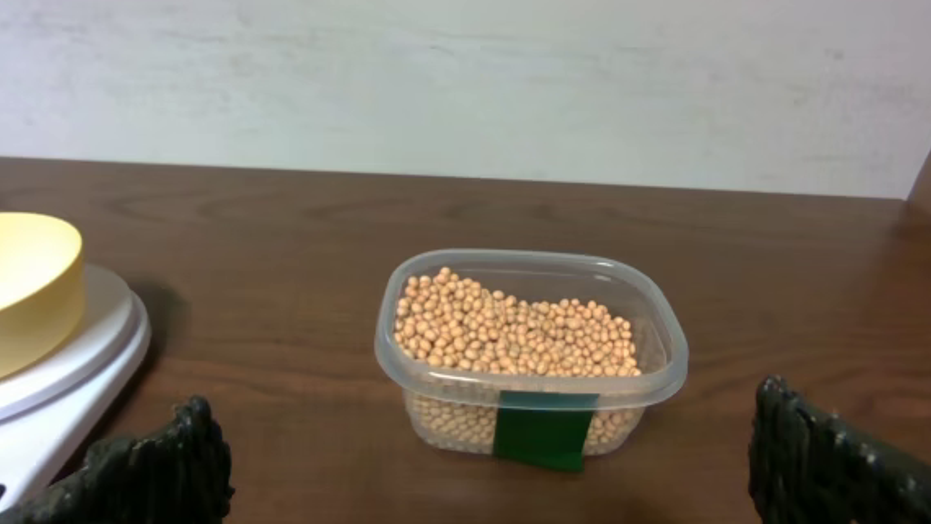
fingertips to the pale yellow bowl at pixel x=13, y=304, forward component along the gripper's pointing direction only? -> 144 mm
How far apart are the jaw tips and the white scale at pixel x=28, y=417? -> 287 mm
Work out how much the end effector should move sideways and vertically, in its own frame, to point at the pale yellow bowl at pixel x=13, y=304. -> left 220 mm, down 51 mm
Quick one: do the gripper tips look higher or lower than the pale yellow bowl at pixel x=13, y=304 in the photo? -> lower
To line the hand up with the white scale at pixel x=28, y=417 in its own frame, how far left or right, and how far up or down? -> left 227 mm, down 112 mm
